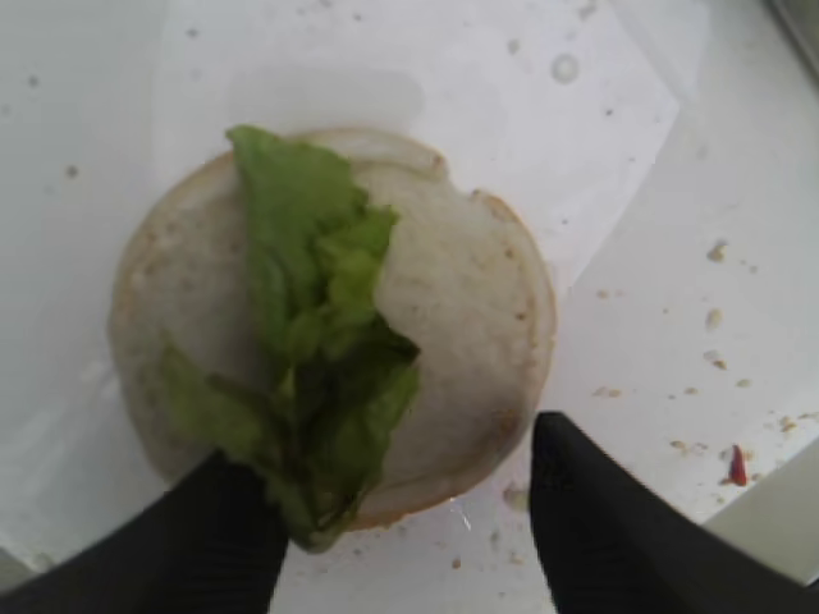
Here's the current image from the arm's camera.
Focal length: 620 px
In this image, the tray @ (x=613, y=166) sits on the gripper's right.
Distance from the fingertips to the lettuce @ (x=314, y=352): 29 millimeters.
In this camera frame, the fingers aim at the tray @ (x=613, y=166) once they move up.
